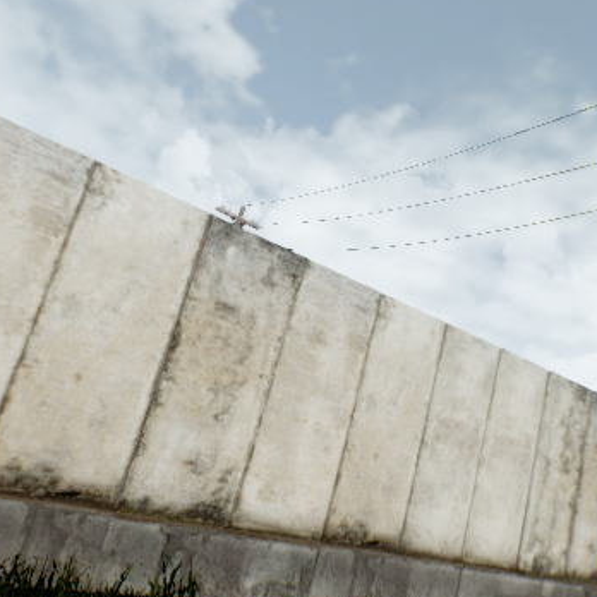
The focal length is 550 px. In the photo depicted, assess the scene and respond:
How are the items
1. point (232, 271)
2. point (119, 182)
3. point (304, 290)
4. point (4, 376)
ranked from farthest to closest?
point (304, 290), point (232, 271), point (119, 182), point (4, 376)

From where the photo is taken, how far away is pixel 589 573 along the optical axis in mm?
9299

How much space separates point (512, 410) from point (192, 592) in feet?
17.2

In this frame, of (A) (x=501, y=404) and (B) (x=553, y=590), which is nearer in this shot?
(A) (x=501, y=404)

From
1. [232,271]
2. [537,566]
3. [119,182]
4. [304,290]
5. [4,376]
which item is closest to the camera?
[4,376]

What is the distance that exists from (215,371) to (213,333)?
0.39 meters

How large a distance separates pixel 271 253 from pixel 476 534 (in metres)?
4.95

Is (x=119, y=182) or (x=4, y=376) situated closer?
(x=4, y=376)

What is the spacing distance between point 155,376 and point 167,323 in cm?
52

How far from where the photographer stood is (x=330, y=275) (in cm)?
646

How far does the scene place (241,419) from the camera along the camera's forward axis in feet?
19.1

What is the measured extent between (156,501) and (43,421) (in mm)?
1343

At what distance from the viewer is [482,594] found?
25.7 ft

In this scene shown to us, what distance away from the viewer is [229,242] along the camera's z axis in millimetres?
5732

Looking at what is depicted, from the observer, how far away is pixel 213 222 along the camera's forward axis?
5.64m

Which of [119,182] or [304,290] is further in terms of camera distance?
[304,290]

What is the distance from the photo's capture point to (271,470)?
6021mm

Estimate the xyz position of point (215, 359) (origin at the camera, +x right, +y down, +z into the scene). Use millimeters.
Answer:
(-861, 610, 5650)

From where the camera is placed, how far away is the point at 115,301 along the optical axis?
509cm

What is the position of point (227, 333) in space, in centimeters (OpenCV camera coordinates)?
(-75, 35, 572)

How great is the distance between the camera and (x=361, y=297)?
6.72 meters

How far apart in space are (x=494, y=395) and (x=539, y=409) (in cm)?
108

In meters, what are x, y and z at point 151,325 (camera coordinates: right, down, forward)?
(-1.42, 0.24, 5.28)
